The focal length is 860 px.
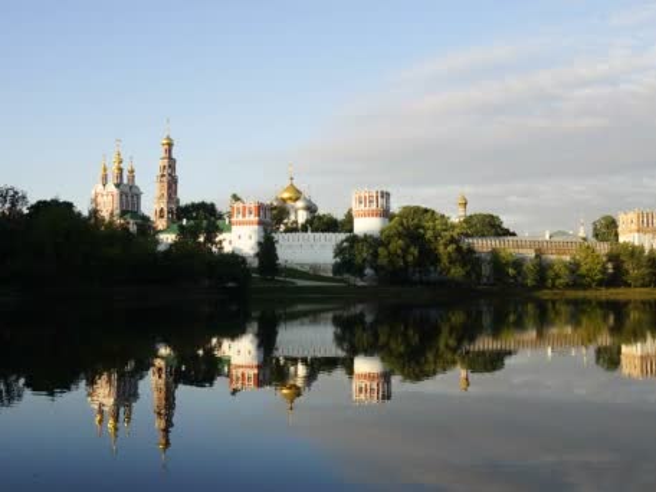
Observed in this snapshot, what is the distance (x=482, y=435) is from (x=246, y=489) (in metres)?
3.86

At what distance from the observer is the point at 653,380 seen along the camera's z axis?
53.7 feet

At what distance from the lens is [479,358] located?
66.9 feet

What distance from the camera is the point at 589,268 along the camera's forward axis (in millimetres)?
67898

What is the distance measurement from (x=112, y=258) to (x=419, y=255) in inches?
935

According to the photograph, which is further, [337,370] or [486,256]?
[486,256]

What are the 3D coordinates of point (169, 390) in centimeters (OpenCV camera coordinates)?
(-279, 254, 1516)

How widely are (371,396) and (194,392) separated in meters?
3.11

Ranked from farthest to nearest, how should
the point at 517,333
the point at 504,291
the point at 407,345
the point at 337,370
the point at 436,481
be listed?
the point at 504,291
the point at 517,333
the point at 407,345
the point at 337,370
the point at 436,481

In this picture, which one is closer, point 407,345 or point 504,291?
point 407,345

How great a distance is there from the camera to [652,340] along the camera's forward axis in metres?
25.4

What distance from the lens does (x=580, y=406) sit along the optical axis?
44.4 feet

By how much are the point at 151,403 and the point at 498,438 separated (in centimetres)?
569

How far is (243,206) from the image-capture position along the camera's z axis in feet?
245

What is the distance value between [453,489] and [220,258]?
45561 mm

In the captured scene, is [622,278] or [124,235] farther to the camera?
[622,278]

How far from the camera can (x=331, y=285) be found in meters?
59.7

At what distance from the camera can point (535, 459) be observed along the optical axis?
9.92m

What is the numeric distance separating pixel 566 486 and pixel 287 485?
2844mm

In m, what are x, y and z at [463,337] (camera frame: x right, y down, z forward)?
(4.19, 2.82, 26.59)

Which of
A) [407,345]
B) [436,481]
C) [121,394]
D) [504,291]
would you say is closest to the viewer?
[436,481]

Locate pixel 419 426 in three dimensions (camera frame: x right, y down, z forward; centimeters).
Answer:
(127, 251, 1200)

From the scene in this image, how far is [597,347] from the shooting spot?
23308mm
